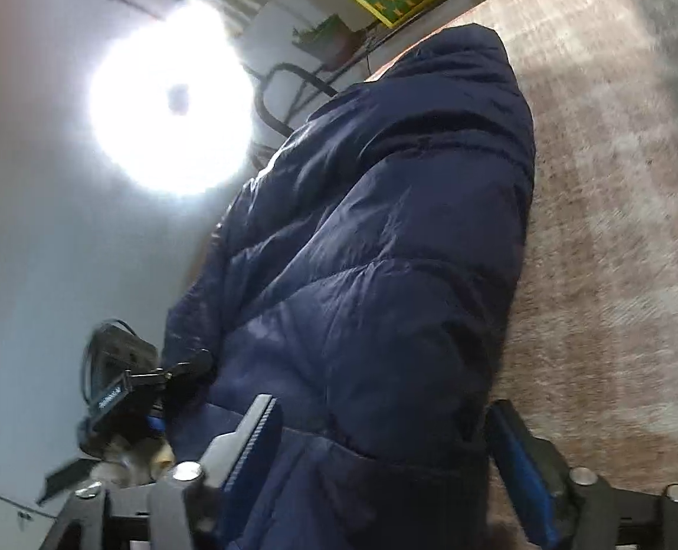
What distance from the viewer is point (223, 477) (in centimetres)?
7.2

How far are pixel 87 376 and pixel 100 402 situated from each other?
0.028 metres

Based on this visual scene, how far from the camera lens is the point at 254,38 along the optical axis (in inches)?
35.32

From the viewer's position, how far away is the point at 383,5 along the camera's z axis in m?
0.663

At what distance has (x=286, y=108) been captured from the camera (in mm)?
1032

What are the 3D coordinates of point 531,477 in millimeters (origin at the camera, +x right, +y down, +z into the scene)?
(43, 46, 65)

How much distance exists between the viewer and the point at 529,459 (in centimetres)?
6.9

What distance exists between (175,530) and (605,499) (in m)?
0.088

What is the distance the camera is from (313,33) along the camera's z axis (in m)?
0.850

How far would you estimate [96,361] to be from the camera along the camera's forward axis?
22.9 centimetres

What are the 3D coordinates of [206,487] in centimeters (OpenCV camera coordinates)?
(-3.2, 4.7, 6.9)

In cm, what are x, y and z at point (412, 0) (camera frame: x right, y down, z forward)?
(14.5, -62.9, 63.7)

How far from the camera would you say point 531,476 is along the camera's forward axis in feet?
0.214

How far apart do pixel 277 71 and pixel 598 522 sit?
1242 mm

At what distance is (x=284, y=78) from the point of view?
1.056 meters
